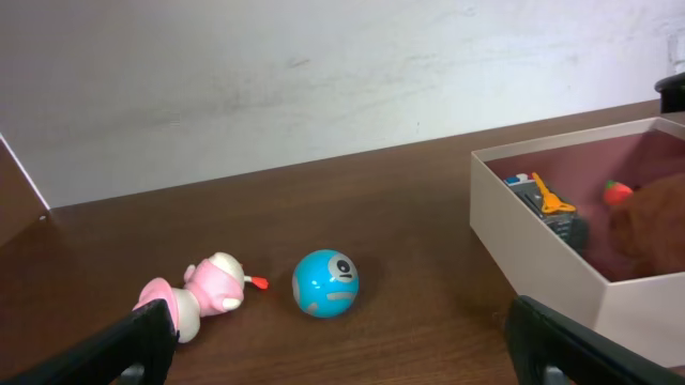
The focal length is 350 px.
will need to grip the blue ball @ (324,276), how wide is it 56 millimeters.
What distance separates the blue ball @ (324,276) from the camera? 289 millimeters.
